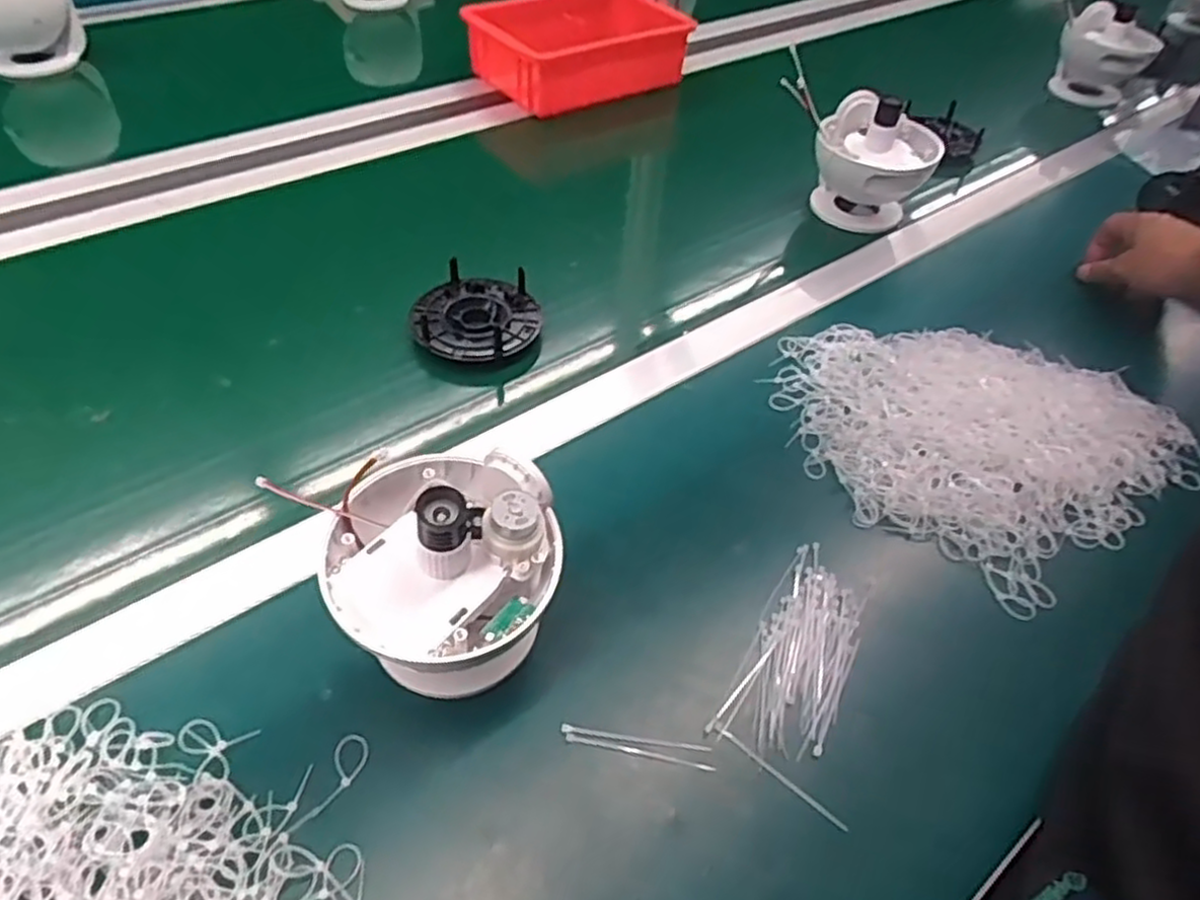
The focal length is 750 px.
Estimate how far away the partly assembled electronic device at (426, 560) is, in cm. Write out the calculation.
Opposite edges: (442, 453), (440, 699)
Actual size ≈ 12.9 cm
Size in pixels = √((442 − 440)² + (699 − 453)²) = 246 px
Distance from the camera = focal length × actual size / size in pixels = 750 × 12.9 / 246 = 39.3 cm
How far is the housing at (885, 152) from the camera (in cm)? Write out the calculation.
Opposite edges: (901, 100), (820, 219)
Actual size ≈ 14.5 cm
Size in pixels = √((901 − 820)² + (219 − 100)²) = 144 px
Distance from the camera = focal length × actual size / size in pixels = 750 × 14.5 / 144 = 75.5 cm
